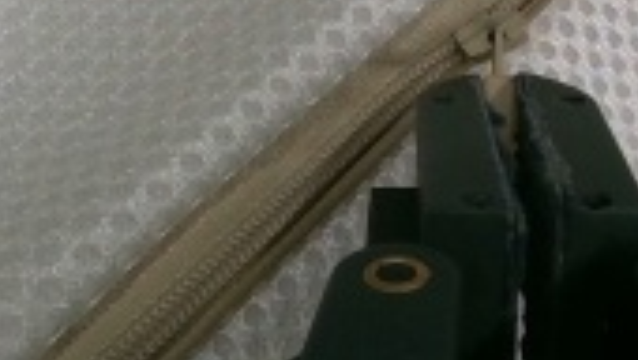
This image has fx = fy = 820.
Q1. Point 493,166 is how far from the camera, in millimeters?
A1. 82 mm

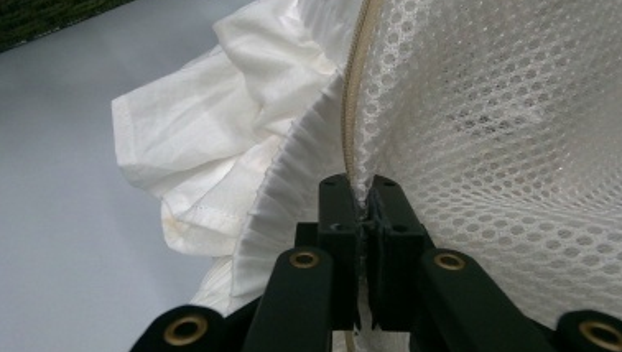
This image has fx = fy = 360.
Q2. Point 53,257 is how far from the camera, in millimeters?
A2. 207 mm

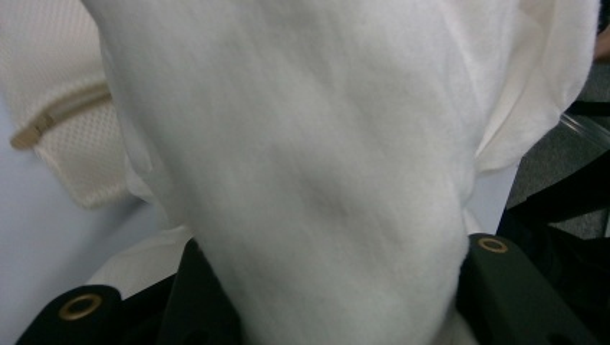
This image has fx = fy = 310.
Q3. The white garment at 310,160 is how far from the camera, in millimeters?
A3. 62 mm

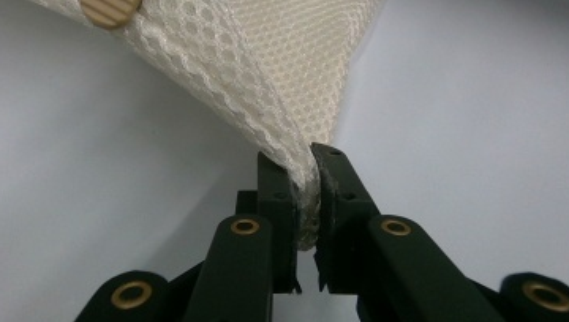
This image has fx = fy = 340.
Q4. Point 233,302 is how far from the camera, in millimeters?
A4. 52 mm

